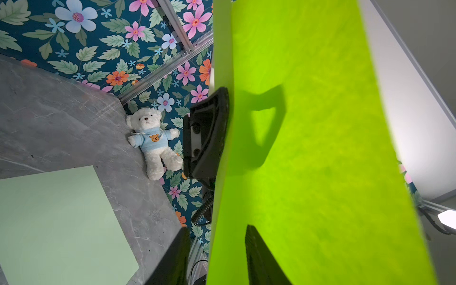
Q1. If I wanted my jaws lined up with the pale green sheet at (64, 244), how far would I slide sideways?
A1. 31.8 centimetres to the left, more or less.

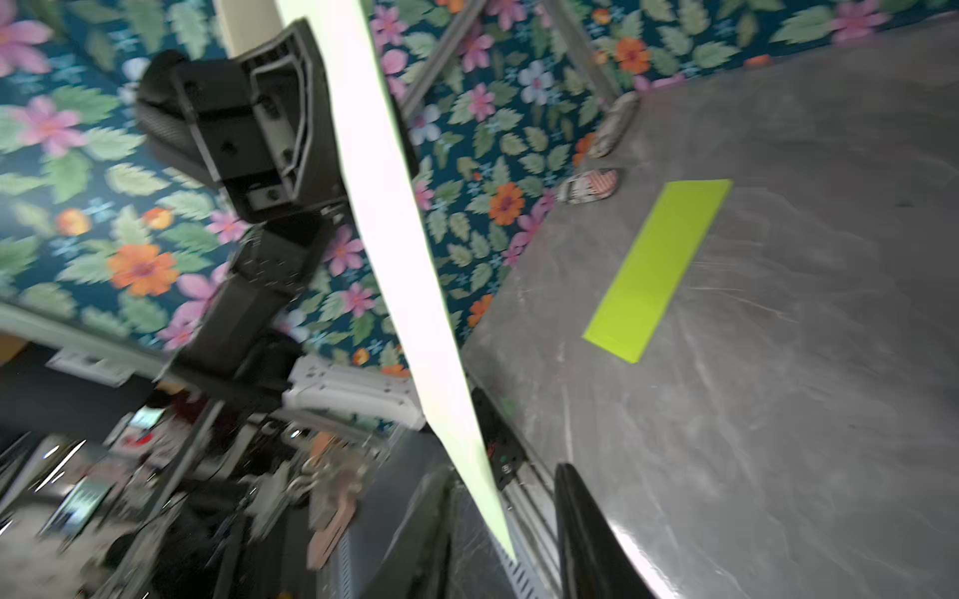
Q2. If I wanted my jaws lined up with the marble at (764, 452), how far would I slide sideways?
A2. 26.2 centimetres to the right, more or less.

